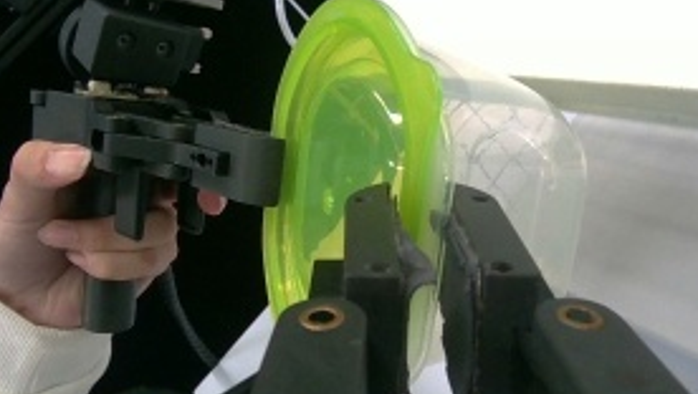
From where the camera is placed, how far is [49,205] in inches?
9.27

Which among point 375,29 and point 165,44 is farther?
point 165,44

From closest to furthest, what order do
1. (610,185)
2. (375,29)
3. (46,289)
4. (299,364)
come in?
1. (299,364)
2. (375,29)
3. (46,289)
4. (610,185)

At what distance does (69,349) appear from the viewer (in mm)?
291

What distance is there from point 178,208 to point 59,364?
118 millimetres

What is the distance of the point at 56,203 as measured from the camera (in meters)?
0.238

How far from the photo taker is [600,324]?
0.224 feet

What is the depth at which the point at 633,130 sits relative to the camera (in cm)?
37.5

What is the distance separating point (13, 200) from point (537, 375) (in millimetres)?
230

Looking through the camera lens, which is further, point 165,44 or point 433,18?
point 433,18

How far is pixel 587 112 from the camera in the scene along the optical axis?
1.359 feet

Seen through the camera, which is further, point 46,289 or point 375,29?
point 46,289

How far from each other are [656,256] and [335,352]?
302mm

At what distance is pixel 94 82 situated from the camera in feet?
0.755

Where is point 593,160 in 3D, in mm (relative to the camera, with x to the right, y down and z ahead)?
(174, -26, 385)

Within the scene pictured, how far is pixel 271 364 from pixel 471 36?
23.89 inches

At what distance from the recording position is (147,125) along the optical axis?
0.656ft

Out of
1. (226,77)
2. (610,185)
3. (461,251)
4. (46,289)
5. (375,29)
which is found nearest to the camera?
(461,251)

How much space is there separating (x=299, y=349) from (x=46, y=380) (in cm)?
28.8

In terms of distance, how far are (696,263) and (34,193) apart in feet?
1.060

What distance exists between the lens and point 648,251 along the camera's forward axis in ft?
1.025

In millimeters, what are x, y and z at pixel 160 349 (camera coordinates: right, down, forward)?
(-396, 323, 1173)

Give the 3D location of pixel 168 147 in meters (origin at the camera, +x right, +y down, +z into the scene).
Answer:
(-0.063, -0.017, 0.194)
